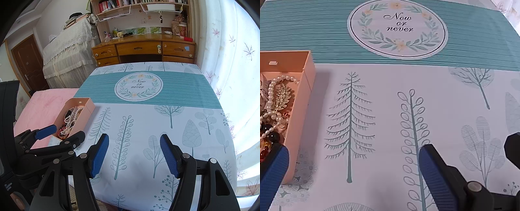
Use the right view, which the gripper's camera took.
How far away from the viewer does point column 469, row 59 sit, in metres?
0.357

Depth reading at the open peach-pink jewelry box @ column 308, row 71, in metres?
0.256

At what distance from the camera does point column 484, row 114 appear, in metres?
0.297

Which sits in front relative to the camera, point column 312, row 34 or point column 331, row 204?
point column 331, row 204

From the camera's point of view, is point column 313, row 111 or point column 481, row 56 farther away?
point column 481, row 56

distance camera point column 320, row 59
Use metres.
0.314

